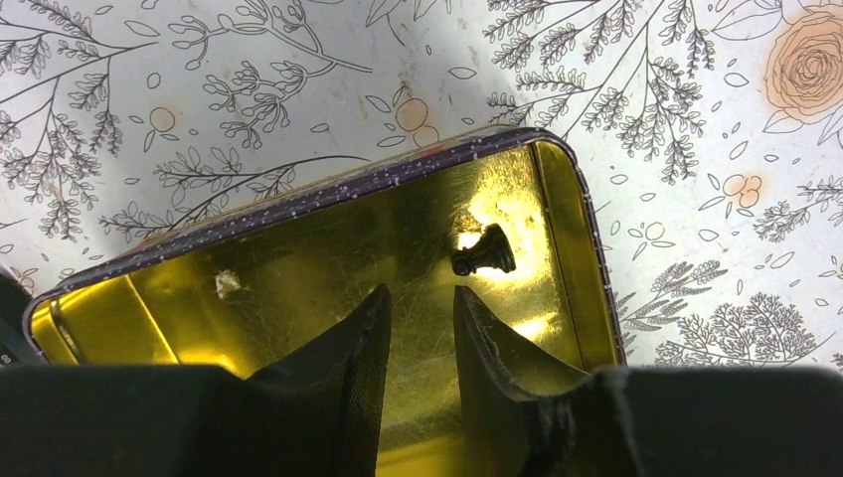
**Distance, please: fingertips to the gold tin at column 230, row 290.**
Approximately 8.5 centimetres

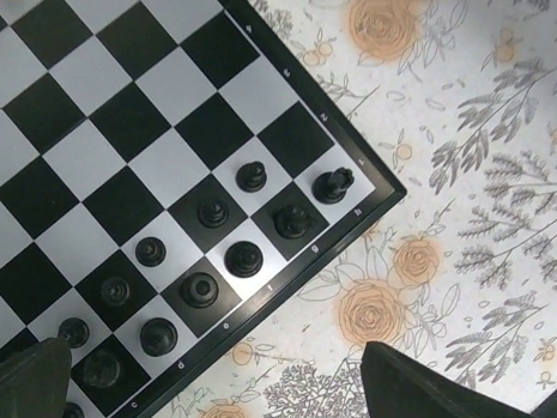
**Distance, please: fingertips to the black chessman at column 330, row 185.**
Approximately 14.6 centimetres

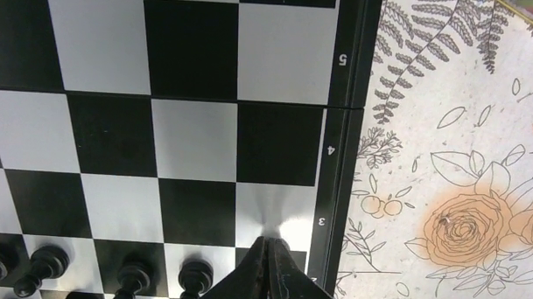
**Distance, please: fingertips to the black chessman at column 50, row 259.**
Approximately 9.8 centimetres

